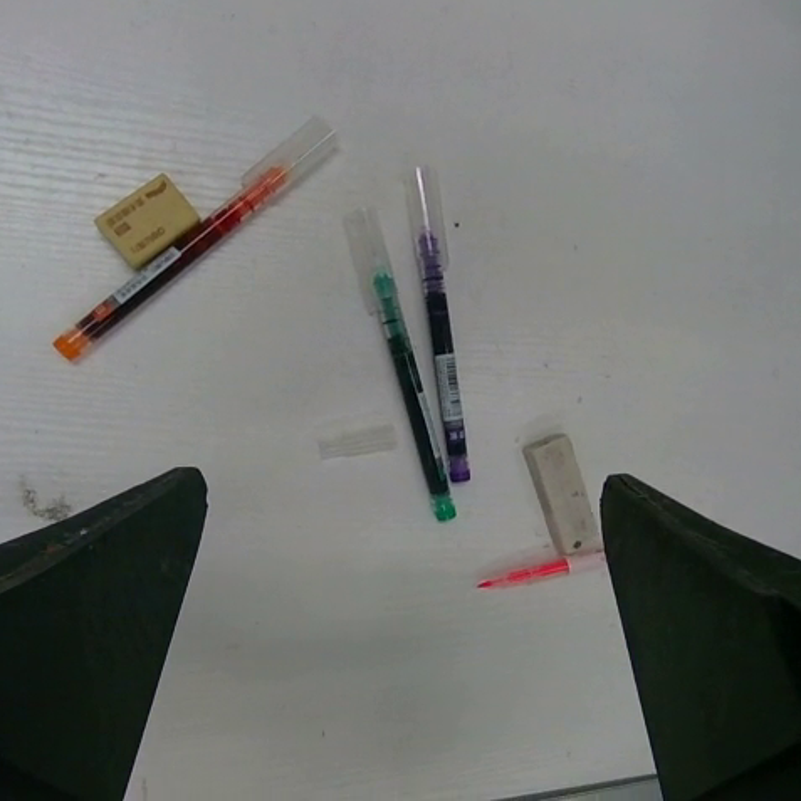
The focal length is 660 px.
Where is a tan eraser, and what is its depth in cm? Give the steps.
Position in the image: (146, 219)
Edge pixels: (113, 247), (182, 194)
Apparent span = sqrt((182 - 113)^2 + (247 - 194)^2) = 87 px
Physical span: about 3.3 cm
Depth = focal length * physical span / apparent span = 660 * 3.3 / 87 = 25.0 cm
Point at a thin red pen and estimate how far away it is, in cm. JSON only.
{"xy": [539, 571], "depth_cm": 31.1}
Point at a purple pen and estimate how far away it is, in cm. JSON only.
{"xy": [442, 340], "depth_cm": 29.0}
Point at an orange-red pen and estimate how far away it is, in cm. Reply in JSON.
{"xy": [197, 247], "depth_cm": 26.0}
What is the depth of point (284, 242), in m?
0.274
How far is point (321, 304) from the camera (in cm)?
28.0
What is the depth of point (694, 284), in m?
0.346
